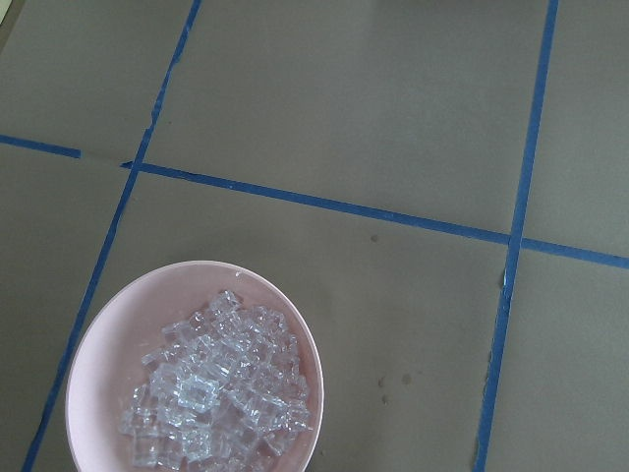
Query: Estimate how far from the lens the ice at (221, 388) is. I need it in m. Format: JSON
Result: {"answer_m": 0.390}
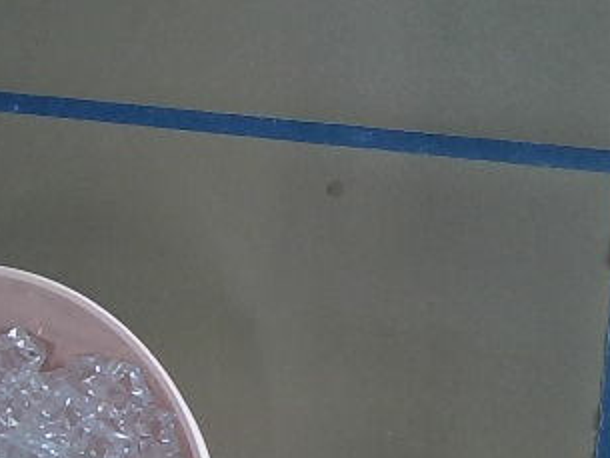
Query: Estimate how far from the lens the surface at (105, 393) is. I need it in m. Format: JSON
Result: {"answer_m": 0.374}
